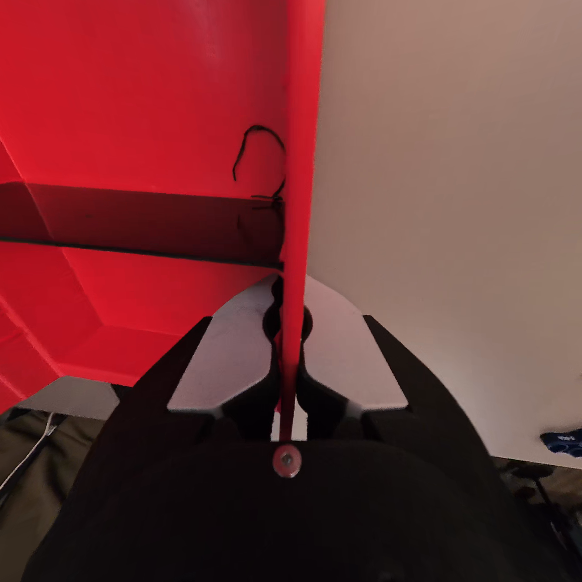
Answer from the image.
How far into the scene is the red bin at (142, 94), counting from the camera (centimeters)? 12.3
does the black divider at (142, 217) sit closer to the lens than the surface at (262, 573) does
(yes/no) No.
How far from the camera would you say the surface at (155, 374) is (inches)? 2.9
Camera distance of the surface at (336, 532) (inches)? 1.6
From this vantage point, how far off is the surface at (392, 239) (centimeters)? 15.7
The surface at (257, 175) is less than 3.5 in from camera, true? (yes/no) No.
